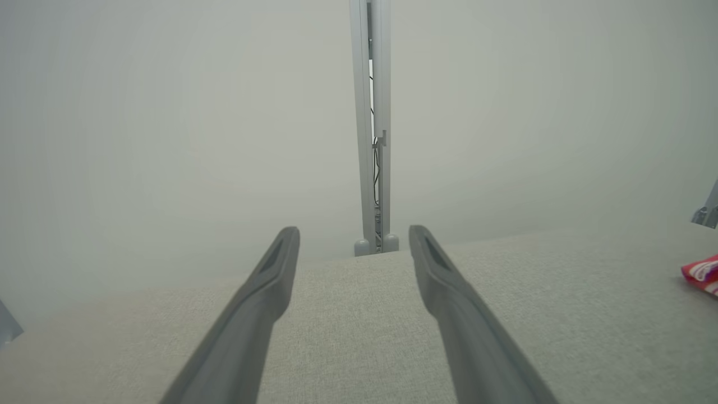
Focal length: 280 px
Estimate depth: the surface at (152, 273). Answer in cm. 66 cm
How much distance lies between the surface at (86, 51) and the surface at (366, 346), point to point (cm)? 70 cm
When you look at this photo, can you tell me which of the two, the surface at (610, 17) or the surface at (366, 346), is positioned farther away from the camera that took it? the surface at (610, 17)
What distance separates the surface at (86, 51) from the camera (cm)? 47 cm
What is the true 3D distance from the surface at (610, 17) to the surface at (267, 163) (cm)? 82 cm
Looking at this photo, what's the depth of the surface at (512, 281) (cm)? 33 cm
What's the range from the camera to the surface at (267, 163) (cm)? 60 cm
